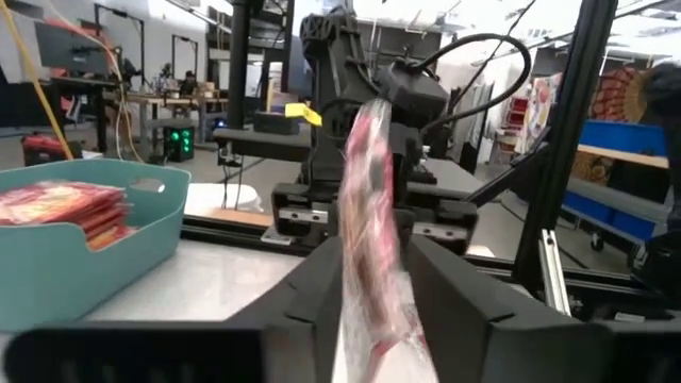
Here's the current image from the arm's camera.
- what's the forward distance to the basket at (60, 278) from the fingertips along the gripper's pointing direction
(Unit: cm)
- About 17.8 cm along the axis.
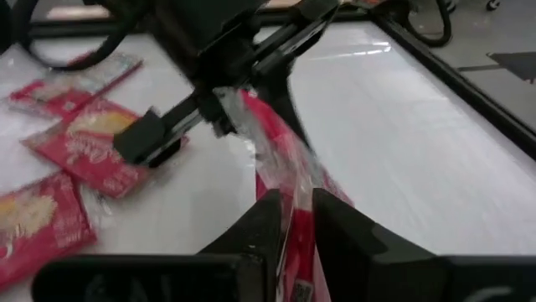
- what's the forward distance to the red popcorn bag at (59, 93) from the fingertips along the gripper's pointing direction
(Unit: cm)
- About 27.2 cm along the axis.
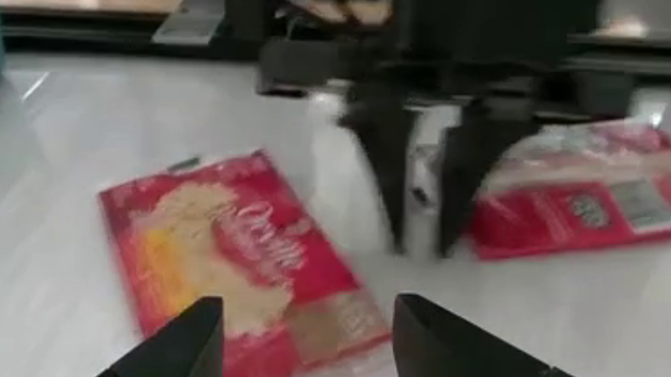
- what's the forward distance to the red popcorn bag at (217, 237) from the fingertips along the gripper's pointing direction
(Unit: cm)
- About 18.9 cm along the axis.
